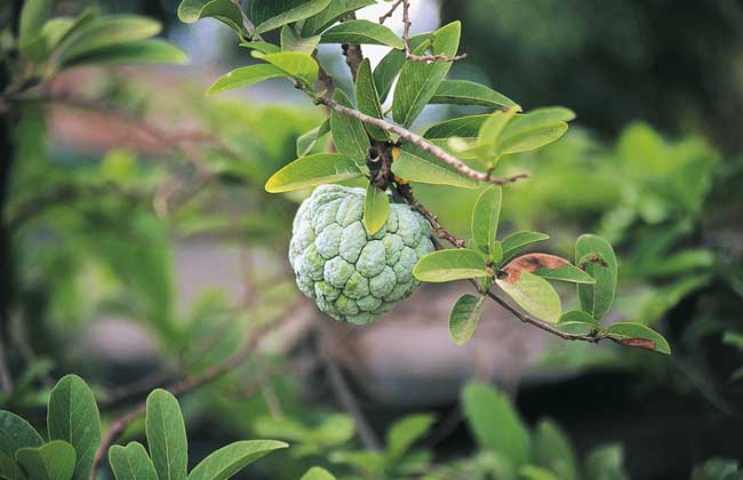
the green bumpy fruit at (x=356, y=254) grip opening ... 7.4 centimetres.
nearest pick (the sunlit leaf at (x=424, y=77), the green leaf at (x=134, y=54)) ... The sunlit leaf.
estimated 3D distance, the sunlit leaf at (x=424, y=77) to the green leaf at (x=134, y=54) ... 30.8 centimetres.
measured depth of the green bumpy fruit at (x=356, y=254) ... 57.1 centimetres.
